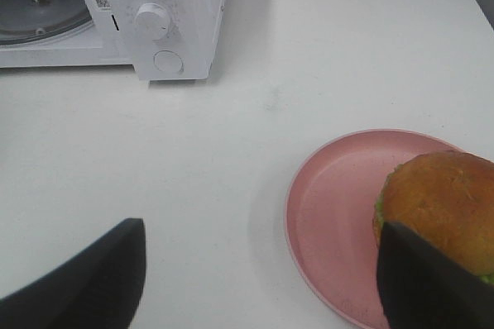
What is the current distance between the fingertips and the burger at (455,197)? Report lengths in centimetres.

20.5 cm

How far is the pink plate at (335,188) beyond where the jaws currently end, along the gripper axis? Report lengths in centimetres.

26.6 cm

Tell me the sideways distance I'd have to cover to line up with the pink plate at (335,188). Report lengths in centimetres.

right by 7.5 cm

